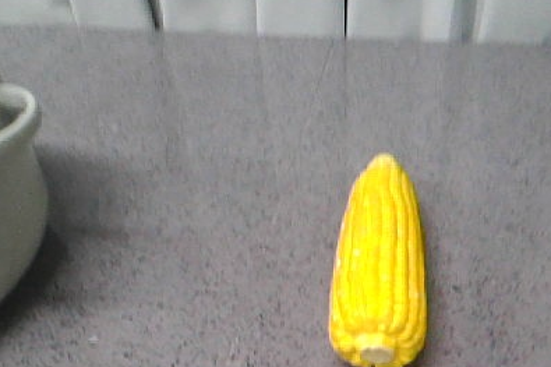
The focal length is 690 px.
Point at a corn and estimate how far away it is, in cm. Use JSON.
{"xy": [377, 292], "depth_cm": 35.1}
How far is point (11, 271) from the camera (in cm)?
38.7
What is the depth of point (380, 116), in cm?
57.3
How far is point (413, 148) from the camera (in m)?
0.535
